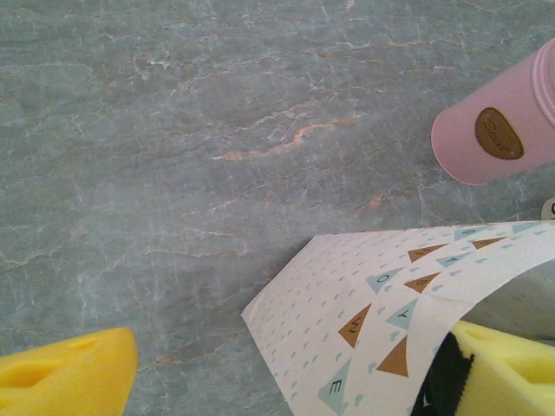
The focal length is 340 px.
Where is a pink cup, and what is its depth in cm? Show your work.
Position in the image: (494, 130)
Endpoints: (485, 84), (539, 166)
Apparent size = √((539 − 485)² + (166 − 84)²) = 98 px
Actual size ≈ 9.8 cm
Distance from the camera = focal length × actual size / apparent size = 340 × 9.8 / 98 = 34.0 cm
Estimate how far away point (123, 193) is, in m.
0.331
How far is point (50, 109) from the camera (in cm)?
33.2
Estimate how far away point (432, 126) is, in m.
0.423
